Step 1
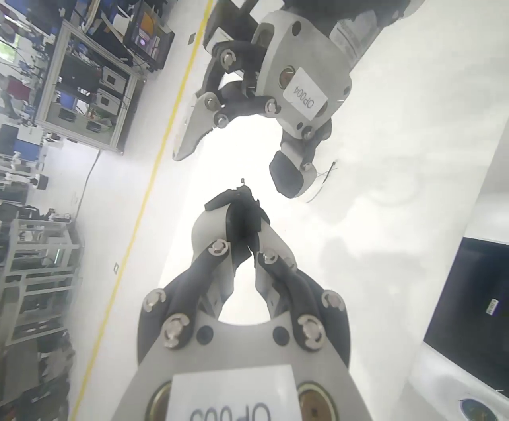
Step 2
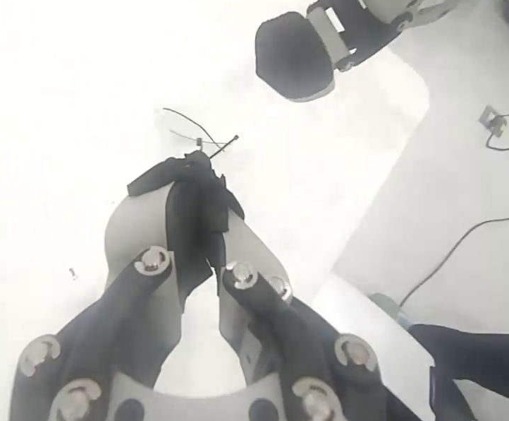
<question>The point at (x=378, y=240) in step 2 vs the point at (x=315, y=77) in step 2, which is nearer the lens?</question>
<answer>point at (x=315, y=77) in step 2</answer>
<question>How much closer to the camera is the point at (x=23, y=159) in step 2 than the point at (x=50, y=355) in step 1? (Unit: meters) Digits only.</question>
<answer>2.33</answer>
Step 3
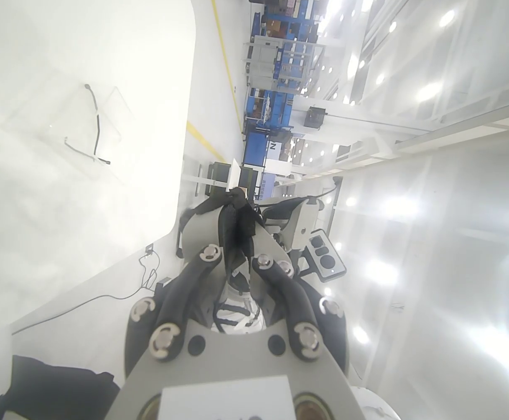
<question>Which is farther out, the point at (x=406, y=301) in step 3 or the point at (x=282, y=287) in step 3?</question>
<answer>point at (x=406, y=301) in step 3</answer>
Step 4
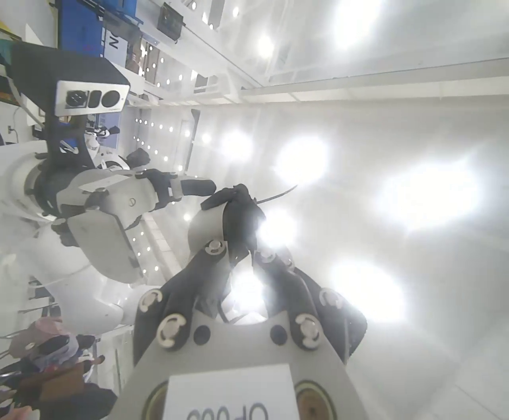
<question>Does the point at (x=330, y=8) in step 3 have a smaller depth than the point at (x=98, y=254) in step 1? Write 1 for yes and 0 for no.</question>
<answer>0</answer>
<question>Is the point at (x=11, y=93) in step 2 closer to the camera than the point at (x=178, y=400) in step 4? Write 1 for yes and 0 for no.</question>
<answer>0</answer>
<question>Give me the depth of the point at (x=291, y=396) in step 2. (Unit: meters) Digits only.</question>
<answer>0.07</answer>
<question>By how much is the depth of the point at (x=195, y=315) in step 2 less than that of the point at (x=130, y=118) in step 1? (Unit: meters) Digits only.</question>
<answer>2.46</answer>
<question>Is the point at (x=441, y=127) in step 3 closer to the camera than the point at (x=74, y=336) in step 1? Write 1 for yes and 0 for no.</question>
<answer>0</answer>
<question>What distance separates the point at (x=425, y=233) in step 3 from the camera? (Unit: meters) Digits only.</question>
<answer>3.86</answer>
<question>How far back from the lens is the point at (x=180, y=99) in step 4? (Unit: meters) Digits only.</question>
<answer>5.74</answer>
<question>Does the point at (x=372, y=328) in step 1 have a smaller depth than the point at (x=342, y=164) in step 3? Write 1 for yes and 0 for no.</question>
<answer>1</answer>
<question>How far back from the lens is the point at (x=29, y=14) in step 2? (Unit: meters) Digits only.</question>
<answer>0.31</answer>
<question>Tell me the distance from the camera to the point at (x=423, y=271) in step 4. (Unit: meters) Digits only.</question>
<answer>2.98</answer>
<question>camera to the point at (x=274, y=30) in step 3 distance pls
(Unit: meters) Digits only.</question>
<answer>4.41</answer>
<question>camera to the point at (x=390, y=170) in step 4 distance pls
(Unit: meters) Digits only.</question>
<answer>3.04</answer>
